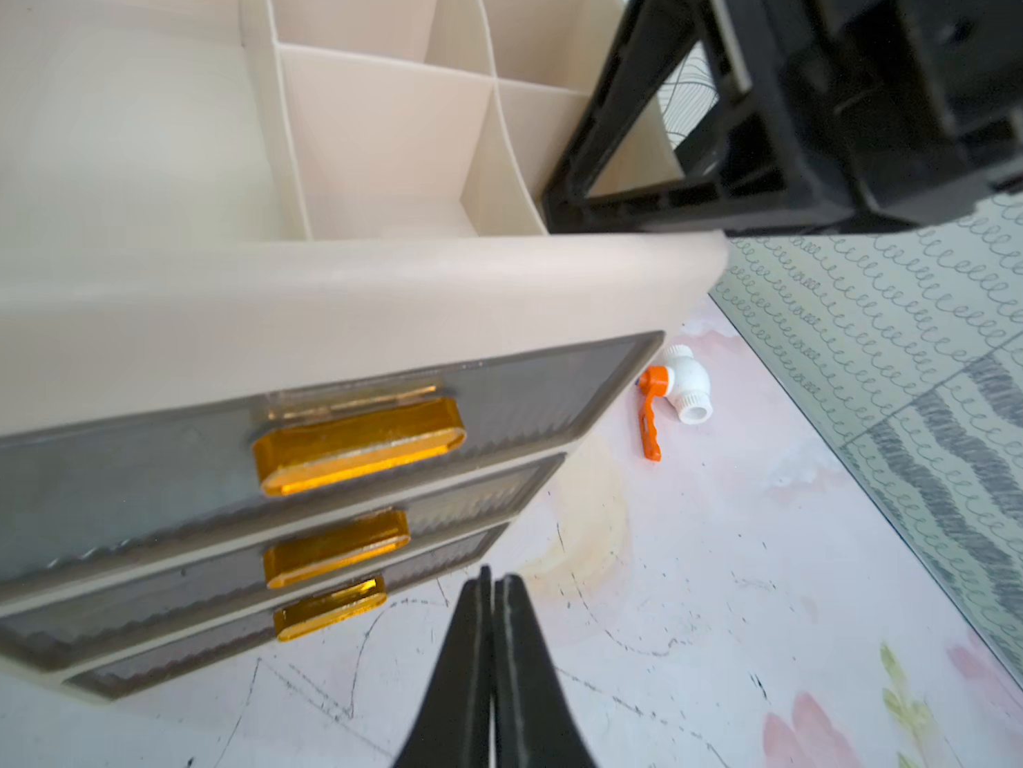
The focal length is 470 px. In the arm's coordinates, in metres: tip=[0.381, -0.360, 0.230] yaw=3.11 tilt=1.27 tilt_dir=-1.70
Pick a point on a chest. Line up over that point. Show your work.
Chest: pixel (269, 299)
Going straight down, the gripper lands at: (369, 745)
Gap right in the image ≈ -0.051 m
Gap up in the image ≈ 0.027 m
Image right, in the arm's axes = (cos(yaw), sin(yaw)) = (cos(3.11), sin(3.11)) = (-1.000, 0.032)
Image up, in the arm's axes = (-sin(yaw), cos(yaw)) = (-0.032, -1.000)
Move = gap right × image right + gap up × image up = -0.051 × (-1.000, 0.032) + 0.027 × (-0.032, -1.000) = (0.050, -0.029) m
Goal = tip + move = (0.381, -0.360) + (0.050, -0.029) = (0.431, -0.389) m
Length of the move = √(0.050² + (-0.029)²) = 0.058 m
Already lined up (within 0.02 m)? 0.058 ≥ 0.02, so no
